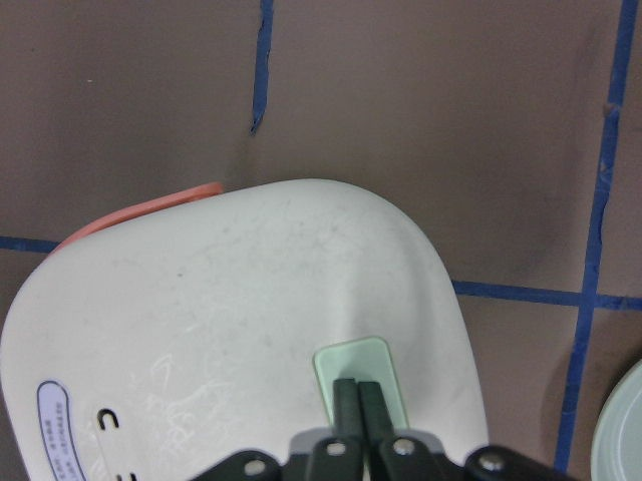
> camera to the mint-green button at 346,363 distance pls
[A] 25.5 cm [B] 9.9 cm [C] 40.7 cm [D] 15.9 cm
D
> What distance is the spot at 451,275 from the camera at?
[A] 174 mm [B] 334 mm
B
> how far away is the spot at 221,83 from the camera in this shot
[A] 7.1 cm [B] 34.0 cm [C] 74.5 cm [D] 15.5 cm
B
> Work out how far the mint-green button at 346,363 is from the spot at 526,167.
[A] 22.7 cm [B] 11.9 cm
A
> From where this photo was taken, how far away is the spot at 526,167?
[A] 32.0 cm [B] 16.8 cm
A
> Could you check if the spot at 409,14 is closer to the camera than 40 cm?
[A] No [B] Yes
B
